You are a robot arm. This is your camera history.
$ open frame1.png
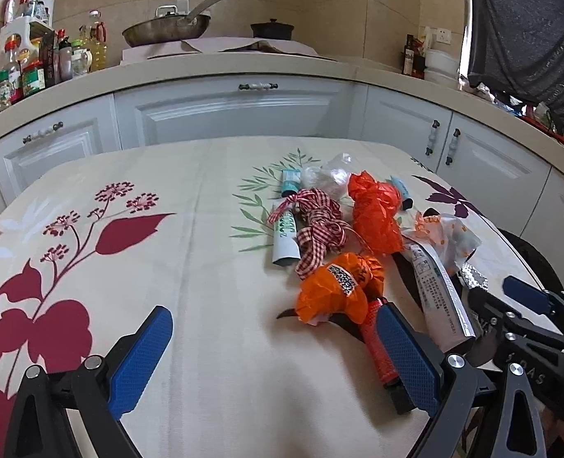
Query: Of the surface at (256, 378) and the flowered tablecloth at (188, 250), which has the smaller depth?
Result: The surface at (256, 378)
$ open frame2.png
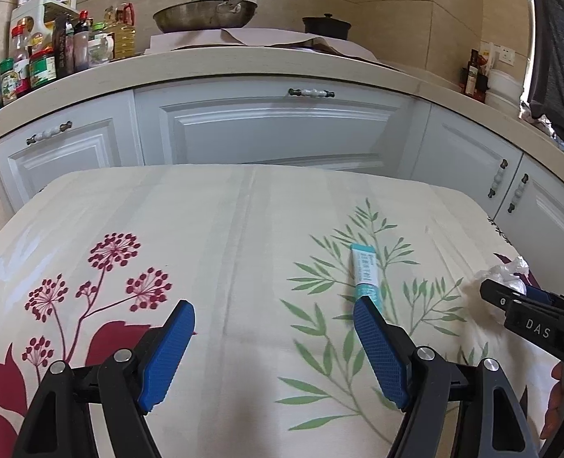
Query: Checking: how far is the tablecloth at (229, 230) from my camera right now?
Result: 23.8 centimeters
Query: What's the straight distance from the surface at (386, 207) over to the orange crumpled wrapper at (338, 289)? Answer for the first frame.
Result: 10.5 centimeters
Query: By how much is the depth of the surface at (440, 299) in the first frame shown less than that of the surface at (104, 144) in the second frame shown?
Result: 27.0 centimeters
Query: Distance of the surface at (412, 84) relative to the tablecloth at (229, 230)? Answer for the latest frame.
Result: 74.7 centimeters
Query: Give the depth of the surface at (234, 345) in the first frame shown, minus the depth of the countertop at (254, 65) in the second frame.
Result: -30.7 centimeters
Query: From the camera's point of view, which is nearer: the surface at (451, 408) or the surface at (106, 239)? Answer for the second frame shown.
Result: The surface at (451, 408)
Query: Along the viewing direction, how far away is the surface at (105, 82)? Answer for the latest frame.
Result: 33.1 centimeters
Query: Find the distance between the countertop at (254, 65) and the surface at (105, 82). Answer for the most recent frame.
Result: 30.4 centimeters
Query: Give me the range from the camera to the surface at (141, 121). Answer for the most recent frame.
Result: 43.0 centimeters
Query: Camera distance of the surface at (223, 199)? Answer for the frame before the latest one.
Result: 26.5 centimeters
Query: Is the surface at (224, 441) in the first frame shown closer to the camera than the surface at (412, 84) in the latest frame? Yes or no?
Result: Yes
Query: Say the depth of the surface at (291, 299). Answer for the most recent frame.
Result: 18.1 centimeters
